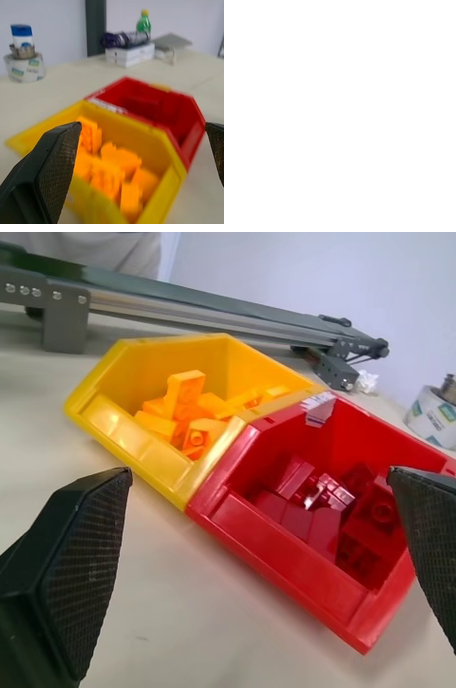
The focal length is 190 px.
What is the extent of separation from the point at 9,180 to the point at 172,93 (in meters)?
0.287

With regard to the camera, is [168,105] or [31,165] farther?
[168,105]

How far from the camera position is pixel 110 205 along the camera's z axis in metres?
0.140

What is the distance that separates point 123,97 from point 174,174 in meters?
0.174

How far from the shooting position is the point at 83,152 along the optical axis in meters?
0.244

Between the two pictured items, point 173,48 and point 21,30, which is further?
point 173,48

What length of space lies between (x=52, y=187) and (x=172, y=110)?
0.280 meters

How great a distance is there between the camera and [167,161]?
8.55 inches

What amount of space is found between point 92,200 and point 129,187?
65mm

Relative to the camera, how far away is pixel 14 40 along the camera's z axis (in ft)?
1.588

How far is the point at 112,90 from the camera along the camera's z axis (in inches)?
12.92

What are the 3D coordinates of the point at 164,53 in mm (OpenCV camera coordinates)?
(210, -232, 717)

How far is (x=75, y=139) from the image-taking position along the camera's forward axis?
0.097m

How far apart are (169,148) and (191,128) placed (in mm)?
111

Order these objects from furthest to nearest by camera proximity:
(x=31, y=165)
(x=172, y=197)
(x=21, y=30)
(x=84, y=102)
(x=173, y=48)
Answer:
(x=173, y=48), (x=21, y=30), (x=84, y=102), (x=172, y=197), (x=31, y=165)

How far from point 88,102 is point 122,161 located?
10.2 cm

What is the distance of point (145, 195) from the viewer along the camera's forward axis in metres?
0.199

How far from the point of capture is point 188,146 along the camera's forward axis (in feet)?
0.817

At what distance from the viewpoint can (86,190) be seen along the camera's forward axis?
151 mm

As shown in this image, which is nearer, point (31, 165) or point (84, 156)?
point (31, 165)

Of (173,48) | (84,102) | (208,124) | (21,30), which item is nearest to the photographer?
(208,124)

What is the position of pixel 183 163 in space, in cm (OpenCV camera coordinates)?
(8.8, 6.3, 22.0)

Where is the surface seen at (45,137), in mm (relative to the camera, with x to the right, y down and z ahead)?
(-27, 10, 78)
